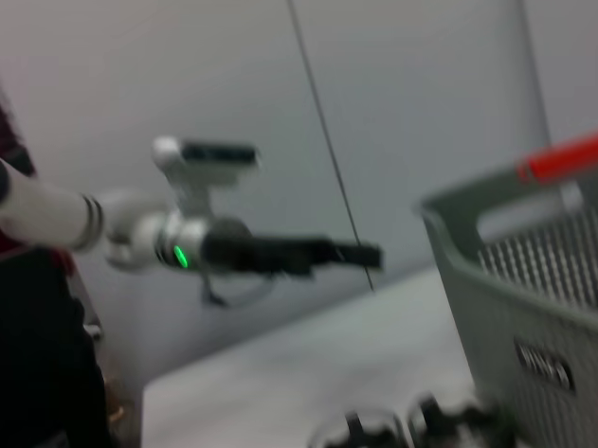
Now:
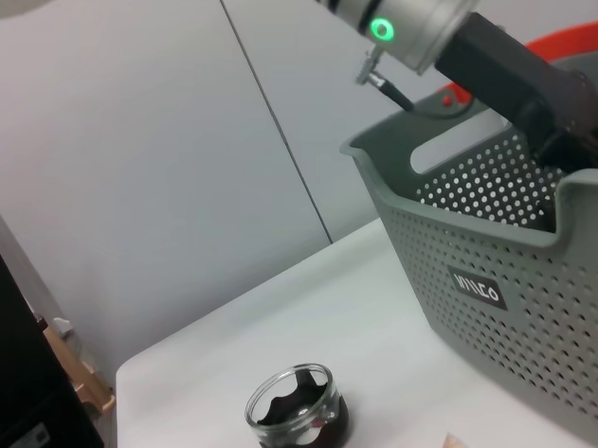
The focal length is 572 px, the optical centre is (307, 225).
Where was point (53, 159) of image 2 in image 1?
[112, 168]
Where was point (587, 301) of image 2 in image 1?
out of view
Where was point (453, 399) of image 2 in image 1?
out of view
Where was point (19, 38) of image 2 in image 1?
[96, 49]
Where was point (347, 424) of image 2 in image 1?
out of view
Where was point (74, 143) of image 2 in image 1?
[134, 155]
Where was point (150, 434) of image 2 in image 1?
out of view
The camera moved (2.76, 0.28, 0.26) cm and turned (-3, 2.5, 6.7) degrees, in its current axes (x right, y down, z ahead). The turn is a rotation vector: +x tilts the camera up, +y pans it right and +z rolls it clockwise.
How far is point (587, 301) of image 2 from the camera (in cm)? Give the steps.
In image 1: out of view, so can't triangulate
Depth ≈ 26.9 cm
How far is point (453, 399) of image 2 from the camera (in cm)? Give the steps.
In image 1: out of view, so can't triangulate
Depth ≈ 43.9 cm
